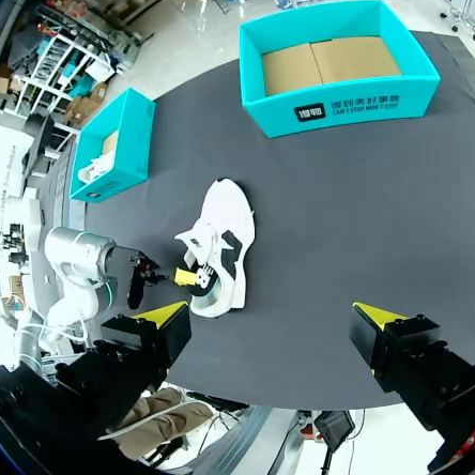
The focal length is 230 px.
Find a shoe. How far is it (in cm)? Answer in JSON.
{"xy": [219, 239], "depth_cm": 42.0}
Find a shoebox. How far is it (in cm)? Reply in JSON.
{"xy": [330, 63], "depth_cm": 45.0}
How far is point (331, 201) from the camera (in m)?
0.437
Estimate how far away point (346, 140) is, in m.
0.434
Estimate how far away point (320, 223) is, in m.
0.441
